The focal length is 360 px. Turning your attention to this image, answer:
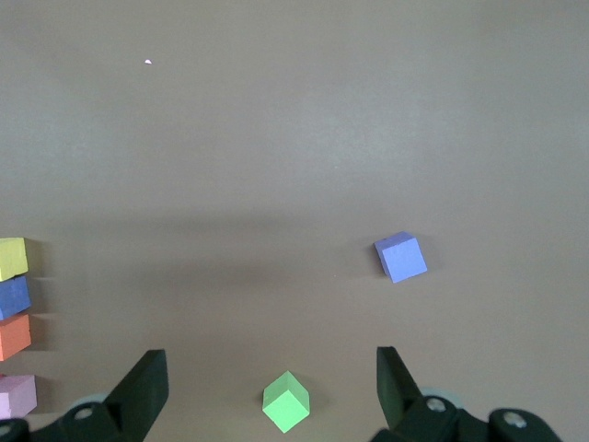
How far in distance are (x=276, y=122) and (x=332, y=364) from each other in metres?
0.446

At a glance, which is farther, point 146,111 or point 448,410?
point 146,111

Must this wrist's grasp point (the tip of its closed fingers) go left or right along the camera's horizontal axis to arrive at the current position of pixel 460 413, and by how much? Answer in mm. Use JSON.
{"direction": "right", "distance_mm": 57}

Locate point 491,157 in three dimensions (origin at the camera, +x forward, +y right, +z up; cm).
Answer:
(60.1, 33.2, 11.1)

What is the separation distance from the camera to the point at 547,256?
0.625m

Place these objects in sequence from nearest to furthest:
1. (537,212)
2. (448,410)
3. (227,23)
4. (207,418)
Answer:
1. (448,410)
2. (227,23)
3. (537,212)
4. (207,418)

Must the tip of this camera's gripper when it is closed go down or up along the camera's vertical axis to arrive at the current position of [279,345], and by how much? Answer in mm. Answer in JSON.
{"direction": "down", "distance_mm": 168}

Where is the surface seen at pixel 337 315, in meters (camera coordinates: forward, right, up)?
(0.646, 0.074, -0.169)

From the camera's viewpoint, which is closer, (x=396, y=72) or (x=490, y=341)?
(x=396, y=72)

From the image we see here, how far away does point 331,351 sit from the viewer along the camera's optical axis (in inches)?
25.84

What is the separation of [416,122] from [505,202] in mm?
210

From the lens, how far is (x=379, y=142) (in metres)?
0.600

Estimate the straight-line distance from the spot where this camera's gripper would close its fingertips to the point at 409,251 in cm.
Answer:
44.7

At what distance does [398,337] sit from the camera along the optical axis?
651 millimetres

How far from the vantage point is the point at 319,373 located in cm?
66.3

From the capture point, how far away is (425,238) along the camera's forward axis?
0.623 metres

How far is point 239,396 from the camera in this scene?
26.44 inches

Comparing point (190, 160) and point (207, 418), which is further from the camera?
point (207, 418)

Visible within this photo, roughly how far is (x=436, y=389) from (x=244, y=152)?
0.562 metres

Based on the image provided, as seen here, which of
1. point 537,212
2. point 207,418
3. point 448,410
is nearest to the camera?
point 448,410

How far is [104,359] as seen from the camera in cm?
66.3

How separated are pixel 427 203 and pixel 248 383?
1.525 feet

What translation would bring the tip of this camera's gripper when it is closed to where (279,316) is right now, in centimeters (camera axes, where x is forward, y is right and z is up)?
(48.4, -2.1, -11.1)

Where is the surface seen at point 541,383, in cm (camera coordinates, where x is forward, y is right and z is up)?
(66.0, 45.8, -30.1)

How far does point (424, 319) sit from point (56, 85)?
0.758 meters

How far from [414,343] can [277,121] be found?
0.468 meters

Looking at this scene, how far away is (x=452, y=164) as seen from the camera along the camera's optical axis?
23.79 inches
